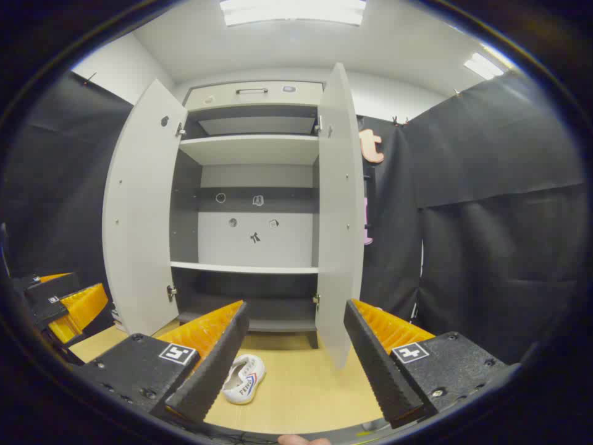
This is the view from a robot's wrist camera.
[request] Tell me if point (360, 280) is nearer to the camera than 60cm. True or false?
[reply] True
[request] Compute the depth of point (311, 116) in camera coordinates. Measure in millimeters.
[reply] I'd estimate 653mm.
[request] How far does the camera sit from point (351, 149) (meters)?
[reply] Somewhere near 0.317m.
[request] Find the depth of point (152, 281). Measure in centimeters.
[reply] Approximately 40.0cm.
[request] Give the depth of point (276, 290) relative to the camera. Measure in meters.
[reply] The depth is 0.757m.
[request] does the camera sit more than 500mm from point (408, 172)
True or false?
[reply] True
